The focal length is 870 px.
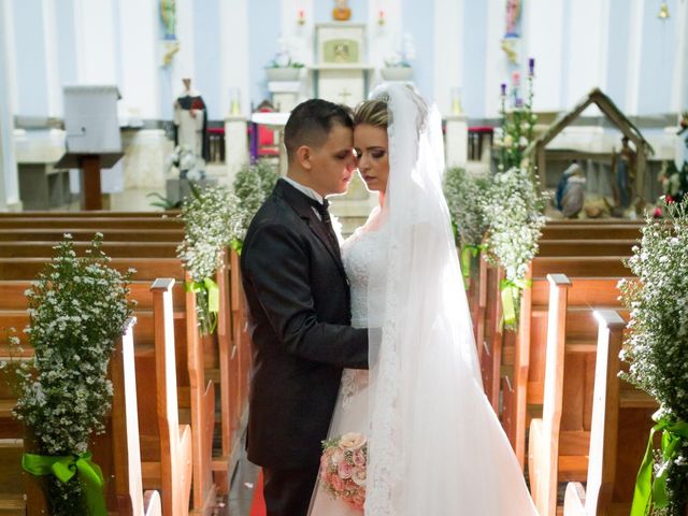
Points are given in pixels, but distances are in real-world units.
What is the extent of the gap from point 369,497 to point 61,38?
13.3 m

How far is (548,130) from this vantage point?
994 cm

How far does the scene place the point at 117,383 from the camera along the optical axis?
9.20 ft

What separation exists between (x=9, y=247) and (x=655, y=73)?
9626 millimetres

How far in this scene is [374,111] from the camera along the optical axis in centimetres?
262

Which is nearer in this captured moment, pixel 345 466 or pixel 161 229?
pixel 345 466

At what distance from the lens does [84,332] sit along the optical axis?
260 centimetres

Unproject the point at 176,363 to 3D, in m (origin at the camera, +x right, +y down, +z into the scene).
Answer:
(-0.85, 0.54, 4.40)

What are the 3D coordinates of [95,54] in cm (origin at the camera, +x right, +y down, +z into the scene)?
(-427, -350, 1488)

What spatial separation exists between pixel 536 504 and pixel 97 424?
2365 millimetres

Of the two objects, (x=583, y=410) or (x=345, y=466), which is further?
(x=583, y=410)

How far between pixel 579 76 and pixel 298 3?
5.64m

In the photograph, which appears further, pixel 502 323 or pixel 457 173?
pixel 457 173

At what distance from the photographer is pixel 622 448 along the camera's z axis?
10.3 feet

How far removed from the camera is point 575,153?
13508 millimetres

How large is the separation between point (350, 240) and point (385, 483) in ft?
2.71

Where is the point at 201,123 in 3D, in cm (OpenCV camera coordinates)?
(-232, -220, 1416)

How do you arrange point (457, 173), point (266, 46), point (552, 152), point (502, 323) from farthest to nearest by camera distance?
point (266, 46), point (552, 152), point (457, 173), point (502, 323)

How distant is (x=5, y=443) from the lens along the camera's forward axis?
8.97 ft

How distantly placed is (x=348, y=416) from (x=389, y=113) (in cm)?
94

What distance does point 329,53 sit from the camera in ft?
53.9

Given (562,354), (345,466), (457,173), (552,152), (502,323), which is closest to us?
(345,466)

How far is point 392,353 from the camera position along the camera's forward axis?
256 centimetres
